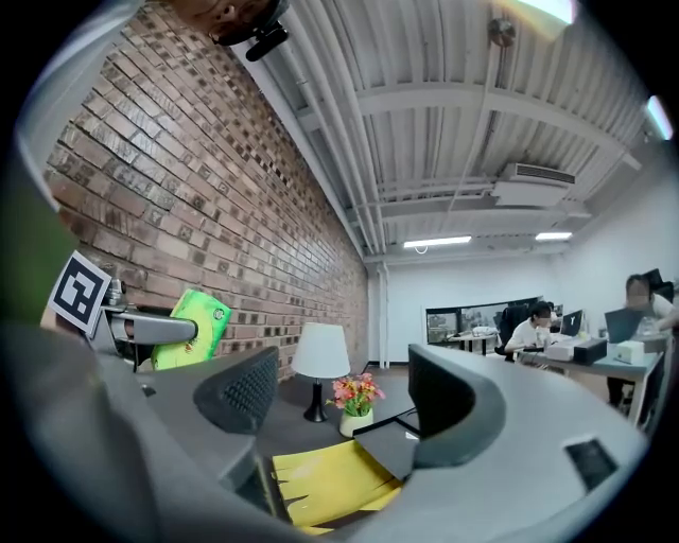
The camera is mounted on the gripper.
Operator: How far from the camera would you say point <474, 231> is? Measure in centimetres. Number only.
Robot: 269
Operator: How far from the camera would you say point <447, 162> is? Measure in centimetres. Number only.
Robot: 156
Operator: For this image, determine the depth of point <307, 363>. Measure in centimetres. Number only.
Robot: 46
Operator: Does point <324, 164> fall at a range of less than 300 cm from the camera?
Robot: yep
